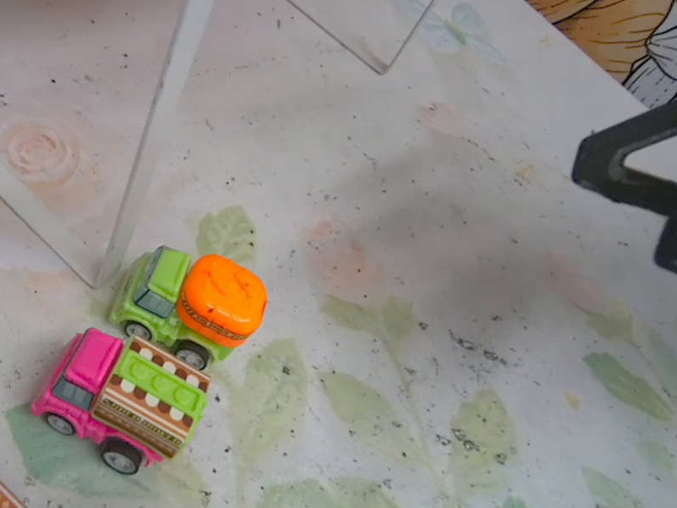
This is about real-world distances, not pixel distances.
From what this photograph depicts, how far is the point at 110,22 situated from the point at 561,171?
0.33m

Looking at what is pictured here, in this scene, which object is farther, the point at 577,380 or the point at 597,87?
the point at 597,87

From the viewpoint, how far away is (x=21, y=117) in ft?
0.77

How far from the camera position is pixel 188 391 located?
6.46 inches

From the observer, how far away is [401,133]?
39.9 cm

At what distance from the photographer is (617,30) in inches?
28.03

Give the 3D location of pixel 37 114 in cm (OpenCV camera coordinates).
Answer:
(-13.8, -6.2, 24.3)

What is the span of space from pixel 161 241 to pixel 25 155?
0.226ft

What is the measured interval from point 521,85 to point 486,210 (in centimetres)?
18.3

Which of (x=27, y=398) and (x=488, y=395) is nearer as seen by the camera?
(x=27, y=398)

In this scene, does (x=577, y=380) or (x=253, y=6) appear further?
(x=253, y=6)

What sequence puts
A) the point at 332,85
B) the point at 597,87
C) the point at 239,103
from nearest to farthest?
the point at 239,103
the point at 332,85
the point at 597,87

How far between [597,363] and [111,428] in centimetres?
27.6

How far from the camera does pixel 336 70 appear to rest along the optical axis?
40.7cm

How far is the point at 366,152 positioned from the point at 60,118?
0.18 m

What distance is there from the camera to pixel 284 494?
200mm

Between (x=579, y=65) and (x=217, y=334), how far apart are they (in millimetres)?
531

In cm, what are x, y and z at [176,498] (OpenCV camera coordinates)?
(-5.3, 7.5, 17.5)

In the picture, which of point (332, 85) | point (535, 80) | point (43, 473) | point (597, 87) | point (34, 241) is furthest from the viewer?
point (597, 87)

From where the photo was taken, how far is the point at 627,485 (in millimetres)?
304

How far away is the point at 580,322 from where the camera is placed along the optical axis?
1.209 feet

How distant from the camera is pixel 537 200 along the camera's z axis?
0.43 meters

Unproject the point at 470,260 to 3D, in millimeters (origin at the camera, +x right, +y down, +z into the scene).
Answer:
(64, 5, 350)
